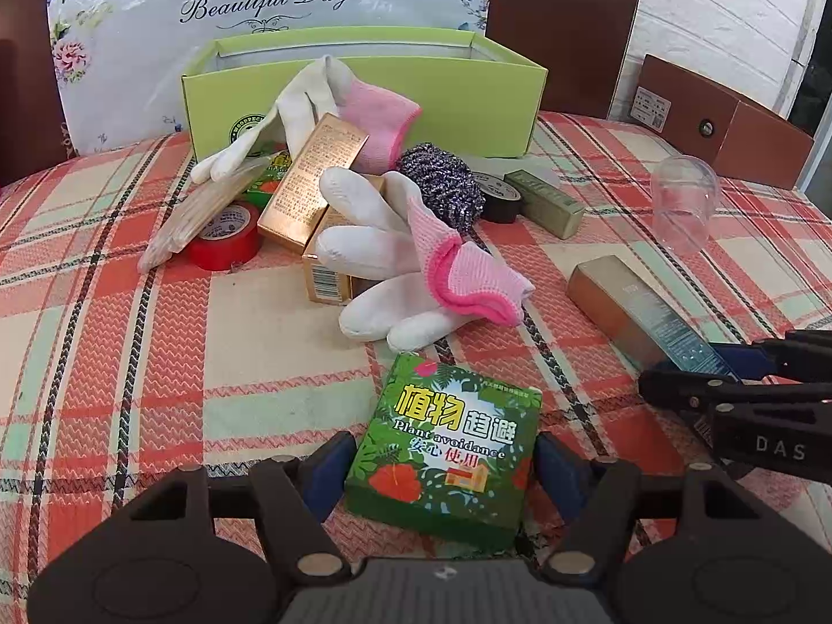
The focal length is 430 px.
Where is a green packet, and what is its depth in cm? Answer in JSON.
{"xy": [442, 462], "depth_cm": 13.6}
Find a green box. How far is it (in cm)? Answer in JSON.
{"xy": [477, 93], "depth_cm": 29.3}
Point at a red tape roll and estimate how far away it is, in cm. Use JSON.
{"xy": [228, 241], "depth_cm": 21.1}
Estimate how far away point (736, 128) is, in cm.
38.8
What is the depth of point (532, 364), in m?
0.20
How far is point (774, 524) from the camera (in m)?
0.06
